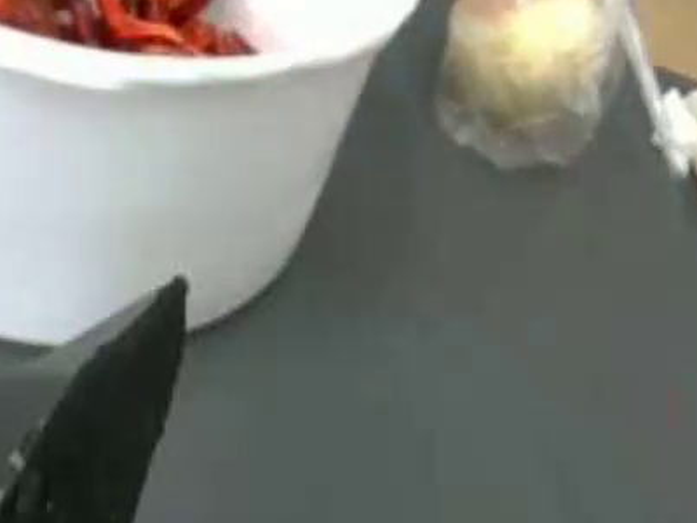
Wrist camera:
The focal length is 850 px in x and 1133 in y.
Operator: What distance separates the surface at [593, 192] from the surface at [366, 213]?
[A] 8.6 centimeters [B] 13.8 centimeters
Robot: B
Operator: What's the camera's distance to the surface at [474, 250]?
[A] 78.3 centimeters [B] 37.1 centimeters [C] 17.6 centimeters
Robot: B
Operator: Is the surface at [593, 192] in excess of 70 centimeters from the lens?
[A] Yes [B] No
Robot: B
